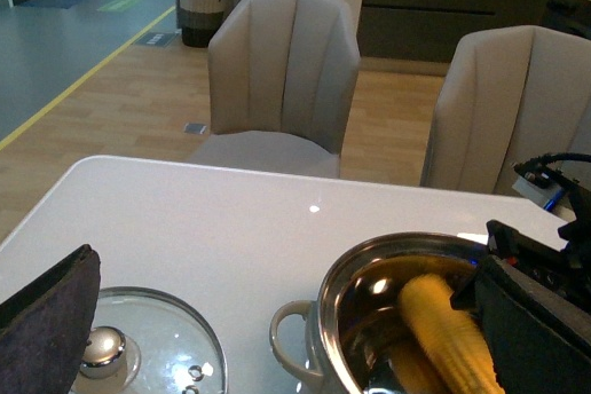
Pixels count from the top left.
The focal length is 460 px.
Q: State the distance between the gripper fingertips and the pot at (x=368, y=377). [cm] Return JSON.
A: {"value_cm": 36.9}
